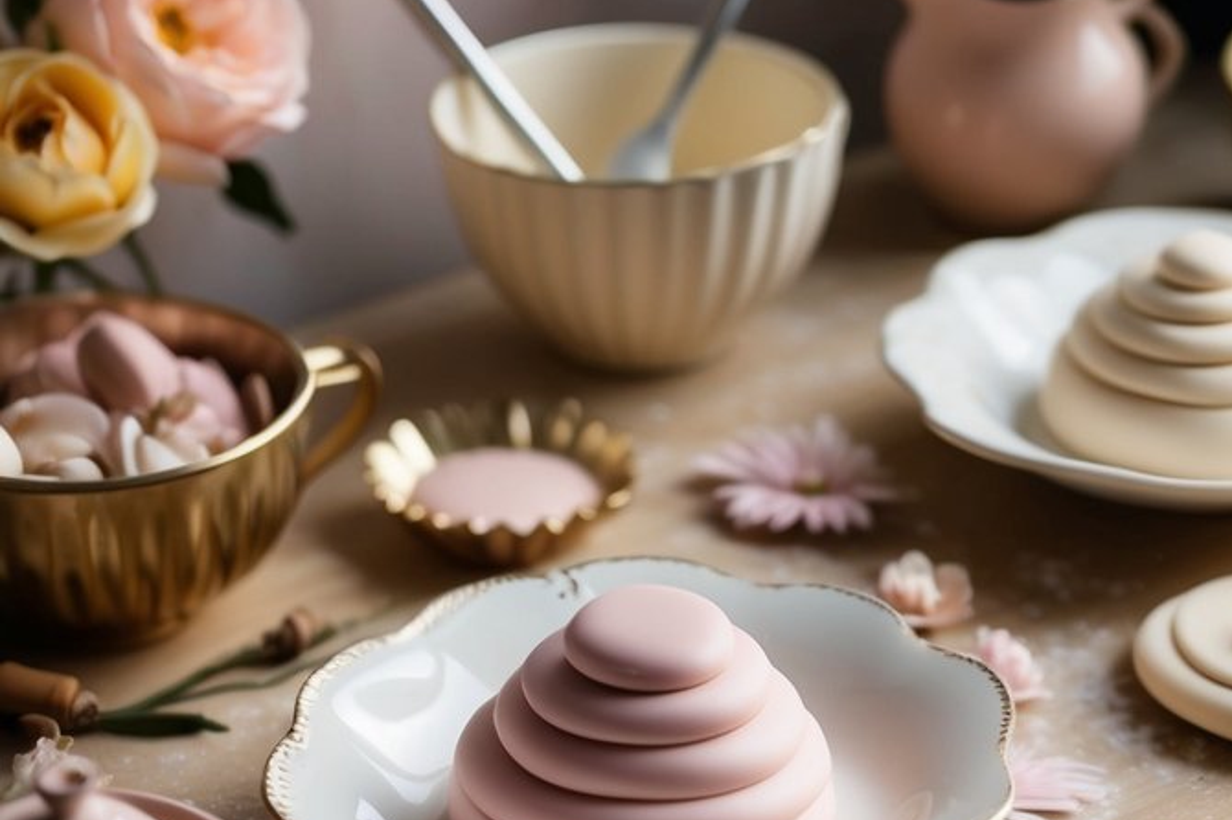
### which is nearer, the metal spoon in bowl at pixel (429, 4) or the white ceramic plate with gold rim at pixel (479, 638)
The white ceramic plate with gold rim.

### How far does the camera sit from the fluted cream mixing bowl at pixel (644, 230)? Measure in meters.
1.257 m.

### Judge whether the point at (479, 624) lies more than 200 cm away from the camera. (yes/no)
No.

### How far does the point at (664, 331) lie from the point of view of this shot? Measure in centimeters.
128.8 cm.

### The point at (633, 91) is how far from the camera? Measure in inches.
54.2 in.

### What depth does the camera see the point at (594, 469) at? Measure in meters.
1.245 m.

